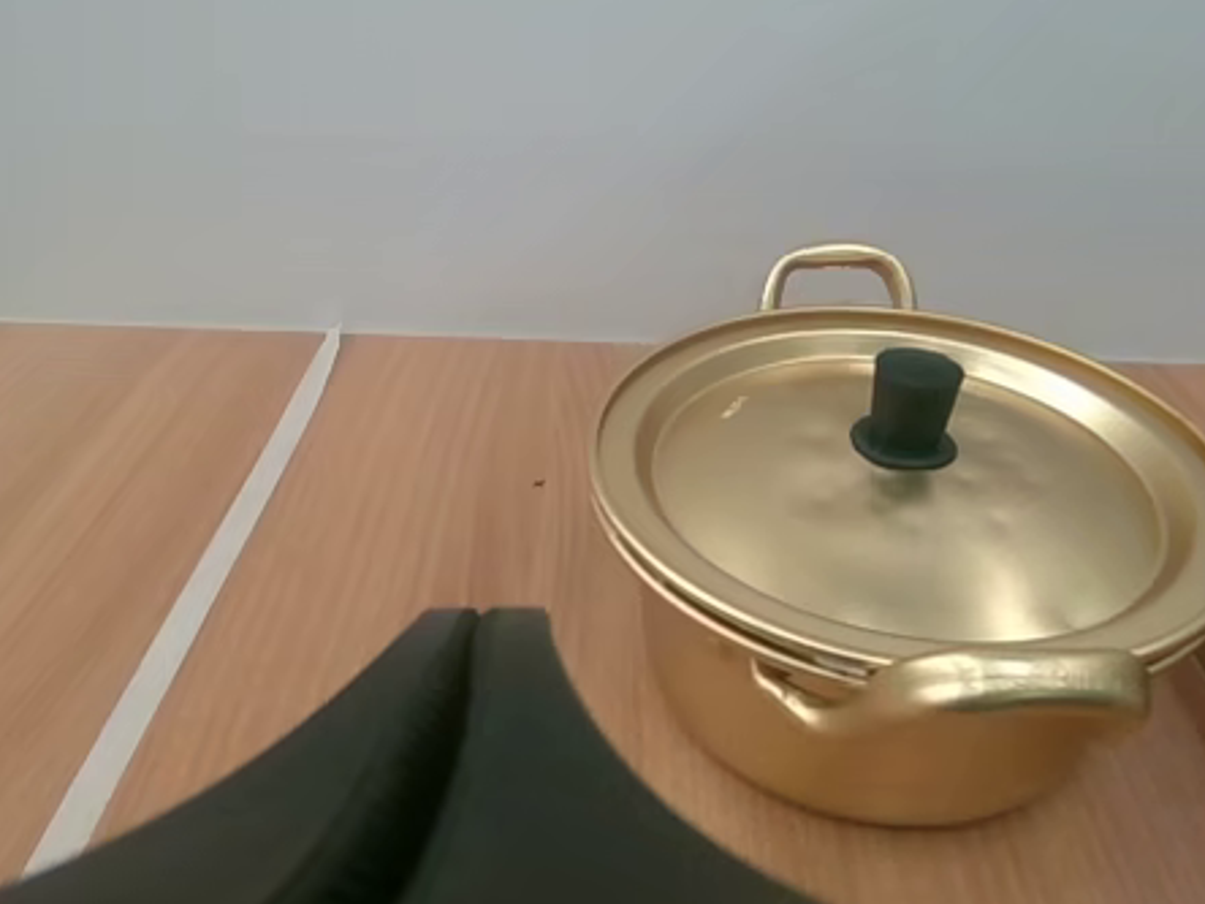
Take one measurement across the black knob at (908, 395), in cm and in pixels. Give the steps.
Physical span ≈ 3.1 cm
Endpoints: (899, 467), (915, 348)
Span in the image = √((915 − 899)² + (467 − 348)²) = 120 px
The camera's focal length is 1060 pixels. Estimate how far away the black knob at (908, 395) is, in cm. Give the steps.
Depth = focal length × physical span ÷ span in the image = 1060 × 3.1 ÷ 120 = 27.4 cm
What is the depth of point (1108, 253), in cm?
46.7
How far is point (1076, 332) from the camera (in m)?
0.488
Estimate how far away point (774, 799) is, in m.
0.279
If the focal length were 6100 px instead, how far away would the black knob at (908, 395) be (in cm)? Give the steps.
Depth = focal length × physical span ÷ span in the image = 6100 × 3.1 ÷ 120 = 157.6 cm
